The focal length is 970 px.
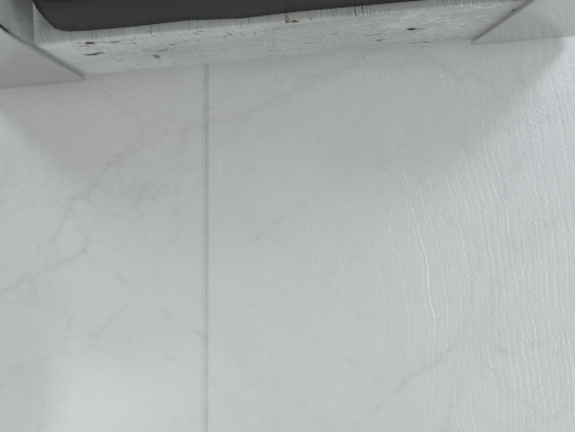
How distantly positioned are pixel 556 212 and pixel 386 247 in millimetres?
239

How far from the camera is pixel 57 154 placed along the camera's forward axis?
132 centimetres

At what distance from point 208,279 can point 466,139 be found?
40 centimetres

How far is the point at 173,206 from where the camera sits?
133cm

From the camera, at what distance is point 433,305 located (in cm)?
134

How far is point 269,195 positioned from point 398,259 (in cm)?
20

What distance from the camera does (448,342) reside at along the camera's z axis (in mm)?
1342

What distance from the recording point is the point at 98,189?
1327 millimetres

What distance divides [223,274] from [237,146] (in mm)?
176

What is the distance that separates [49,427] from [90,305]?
6.8 inches

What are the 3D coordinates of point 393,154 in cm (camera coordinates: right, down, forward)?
(15, -9, 133)

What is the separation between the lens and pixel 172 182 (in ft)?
4.36

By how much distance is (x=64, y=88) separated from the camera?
4.33 feet

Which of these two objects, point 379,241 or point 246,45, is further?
point 379,241

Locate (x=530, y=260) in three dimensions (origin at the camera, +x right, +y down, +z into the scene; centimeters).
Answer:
(33, 6, 134)

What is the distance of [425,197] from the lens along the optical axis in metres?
1.34

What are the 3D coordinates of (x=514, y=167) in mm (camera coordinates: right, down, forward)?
(311, -67, 1336)

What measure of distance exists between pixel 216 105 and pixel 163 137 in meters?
0.08

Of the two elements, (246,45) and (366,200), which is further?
(366,200)

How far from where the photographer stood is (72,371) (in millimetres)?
1335

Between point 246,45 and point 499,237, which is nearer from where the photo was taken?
point 246,45
